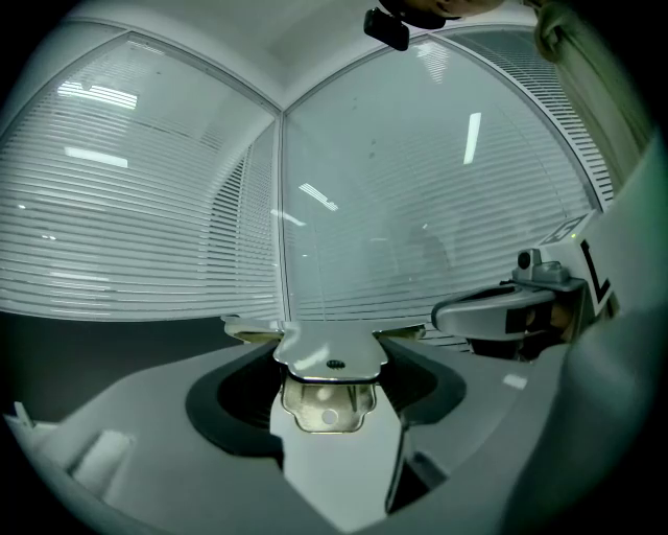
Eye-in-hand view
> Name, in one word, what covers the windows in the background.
Blinds
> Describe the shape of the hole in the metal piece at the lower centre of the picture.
The hole is round.
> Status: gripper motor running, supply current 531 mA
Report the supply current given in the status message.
531 mA
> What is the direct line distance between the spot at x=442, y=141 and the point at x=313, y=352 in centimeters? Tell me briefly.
About 53.9 centimeters, straight-line.
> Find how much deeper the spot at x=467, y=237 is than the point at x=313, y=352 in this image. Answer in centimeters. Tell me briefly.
Looks like 21.4 centimeters.
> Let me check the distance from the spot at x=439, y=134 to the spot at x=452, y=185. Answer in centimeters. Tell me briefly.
Looks like 17.1 centimeters.
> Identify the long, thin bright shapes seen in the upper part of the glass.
Reflections of ceiling lights
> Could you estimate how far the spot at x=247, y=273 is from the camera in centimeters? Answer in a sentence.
That's 46.1 centimeters.
